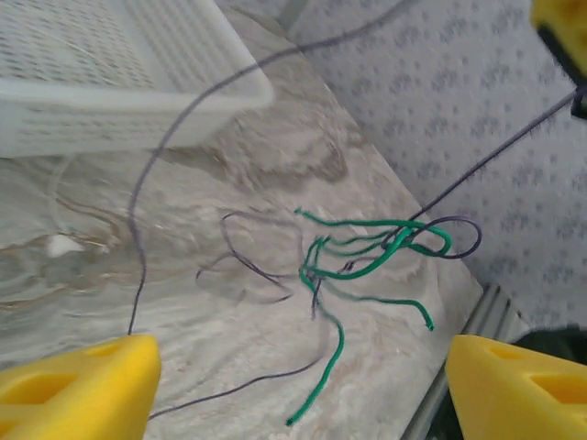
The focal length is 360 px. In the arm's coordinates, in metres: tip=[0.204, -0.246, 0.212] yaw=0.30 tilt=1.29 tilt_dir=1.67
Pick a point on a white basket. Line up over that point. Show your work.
White basket: at (98, 73)
Going straight down, the gripper lands: below the image
Gap right in the image ~ -0.136 m
Gap up in the image ~ 0.327 m
Image right, in the arm's axes = (cos(yaw), sin(yaw)) = (cos(0.30), sin(0.30)) = (0.955, 0.296)
Image up, in the arm's axes = (-sin(yaw), cos(yaw)) = (-0.296, 0.955)
Move = gap right * image right + gap up * image up = -0.136 * (0.955, 0.296) + 0.327 * (-0.296, 0.955) = (-0.227, 0.272) m
Goal = tip + move = (0.204, -0.246) + (-0.227, 0.272) = (-0.023, 0.026) m
Distance to move = sqrt((-0.227)**2 + 0.272**2) = 0.354 m
Lined up before moving (within 0.02 m)? 0.354 >= 0.02, so no
